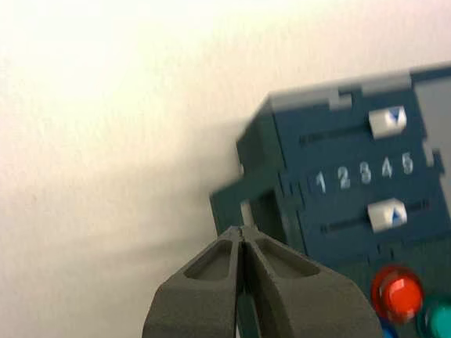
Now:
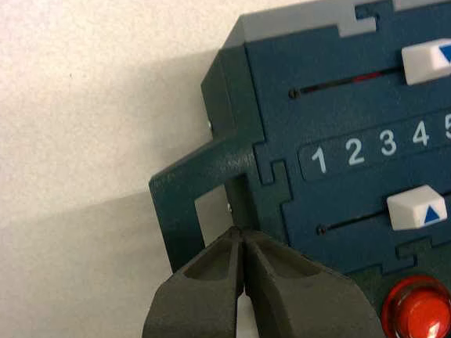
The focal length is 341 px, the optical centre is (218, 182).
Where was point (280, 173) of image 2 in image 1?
[296, 190]
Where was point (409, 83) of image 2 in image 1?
[374, 133]
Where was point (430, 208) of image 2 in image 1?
[395, 210]
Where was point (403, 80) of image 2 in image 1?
[371, 131]
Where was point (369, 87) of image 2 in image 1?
[350, 136]
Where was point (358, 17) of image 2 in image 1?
[340, 94]
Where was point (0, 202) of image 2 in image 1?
[86, 222]
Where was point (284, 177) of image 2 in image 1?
[298, 192]
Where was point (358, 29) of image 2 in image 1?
[340, 101]
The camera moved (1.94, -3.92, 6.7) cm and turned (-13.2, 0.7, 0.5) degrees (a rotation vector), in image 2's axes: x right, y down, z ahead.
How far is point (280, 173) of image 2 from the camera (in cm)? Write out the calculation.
Match in image 1: (296, 190)
Lens distortion: small
With the camera's turn undone = (296, 190) rotated by (13.2, -0.7, -0.5) degrees = (293, 110)
Disparity in y = 110 − 173 = -63 px
Pixels from centre = 110 − 182 = -72 px
Depth = (focal length × move down − pixels from centre × move ahead) / disparity = (341 × (-3.92) − (-72) × 6.7) / (-63) = (-1336.72 − (-482.4)) / (-63) = -854.32 / (-63) = 13.6 cm
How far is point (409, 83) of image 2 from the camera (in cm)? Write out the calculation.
Match in image 1: (374, 133)
Lens distortion: small
With the camera's turn undone = (374, 133) rotated by (13.2, -0.7, -0.5) degrees = (378, 48)
Disparity in y = 48 − 83 = -35 px
Pixels from centre = 48 − 182 = -134 px
Depth = (focal length × move down − pixels from centre × move ahead) / disparity = (341 × (-3.92) − (-134) × 6.7) / (-35) = (-1336.72 − (-897.8)) / (-35) = -438.92 / (-35) = 12.5 cm
